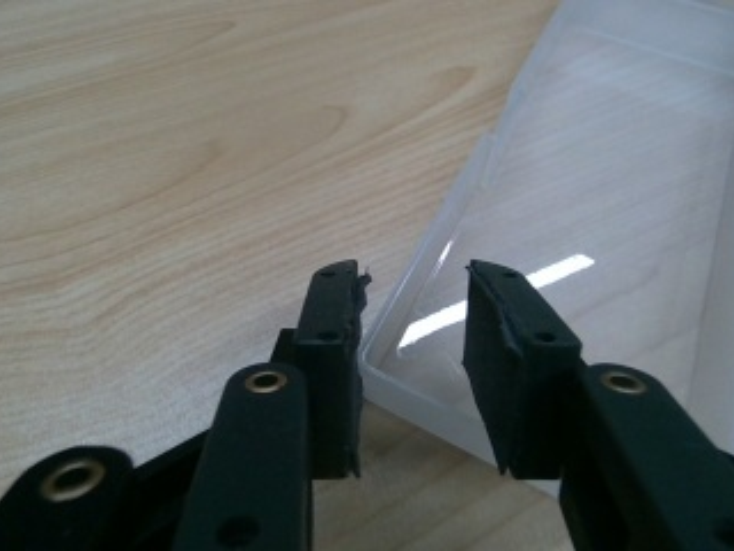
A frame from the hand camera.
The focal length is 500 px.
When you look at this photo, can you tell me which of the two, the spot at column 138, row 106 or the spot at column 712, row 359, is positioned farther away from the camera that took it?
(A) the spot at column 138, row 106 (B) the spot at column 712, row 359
A
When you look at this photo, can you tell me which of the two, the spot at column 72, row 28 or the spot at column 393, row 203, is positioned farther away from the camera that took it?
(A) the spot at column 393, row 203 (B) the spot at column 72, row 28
B
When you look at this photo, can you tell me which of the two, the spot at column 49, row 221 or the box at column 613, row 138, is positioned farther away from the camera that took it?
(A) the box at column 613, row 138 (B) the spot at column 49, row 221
A
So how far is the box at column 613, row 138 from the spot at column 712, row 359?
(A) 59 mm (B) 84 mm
B
